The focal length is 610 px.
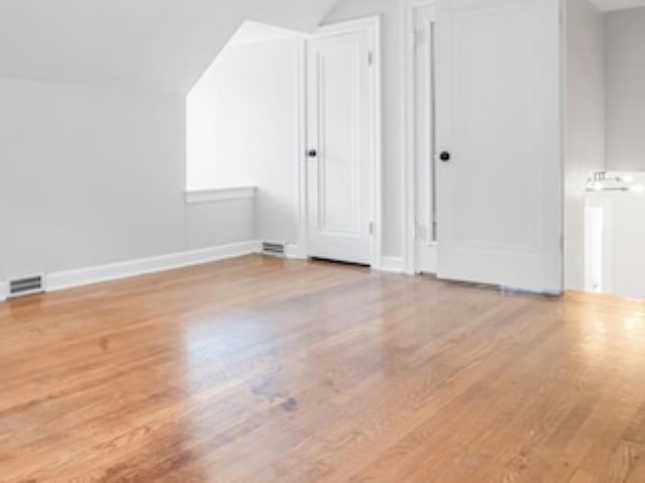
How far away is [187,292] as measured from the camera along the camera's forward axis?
4.63 metres

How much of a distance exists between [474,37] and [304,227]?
7.65ft

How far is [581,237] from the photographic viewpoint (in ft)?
19.1

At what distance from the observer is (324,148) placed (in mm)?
5828

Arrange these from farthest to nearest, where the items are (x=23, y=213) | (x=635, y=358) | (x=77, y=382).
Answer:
(x=23, y=213) > (x=635, y=358) > (x=77, y=382)

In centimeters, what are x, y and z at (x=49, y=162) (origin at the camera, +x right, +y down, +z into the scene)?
(-215, -62, 453)

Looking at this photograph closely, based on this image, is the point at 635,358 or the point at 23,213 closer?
the point at 635,358

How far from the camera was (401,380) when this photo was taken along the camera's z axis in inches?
113

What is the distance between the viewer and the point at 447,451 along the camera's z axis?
2.22 meters

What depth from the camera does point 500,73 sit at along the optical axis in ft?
15.5

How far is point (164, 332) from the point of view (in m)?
3.54

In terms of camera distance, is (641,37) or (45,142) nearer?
(45,142)

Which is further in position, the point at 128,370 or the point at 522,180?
the point at 522,180

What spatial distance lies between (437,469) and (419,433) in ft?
0.86

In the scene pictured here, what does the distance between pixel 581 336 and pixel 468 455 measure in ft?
5.82

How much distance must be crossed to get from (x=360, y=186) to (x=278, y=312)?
6.37ft

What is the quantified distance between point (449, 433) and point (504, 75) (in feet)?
10.4

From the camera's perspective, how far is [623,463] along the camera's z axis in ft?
7.22

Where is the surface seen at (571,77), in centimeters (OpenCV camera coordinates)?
(201, -136, 533)

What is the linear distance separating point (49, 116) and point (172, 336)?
224 cm

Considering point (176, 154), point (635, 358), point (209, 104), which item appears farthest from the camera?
point (209, 104)

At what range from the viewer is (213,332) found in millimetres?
3566

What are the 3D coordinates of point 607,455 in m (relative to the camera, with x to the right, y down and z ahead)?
(0.93, 0.71, 2.25)
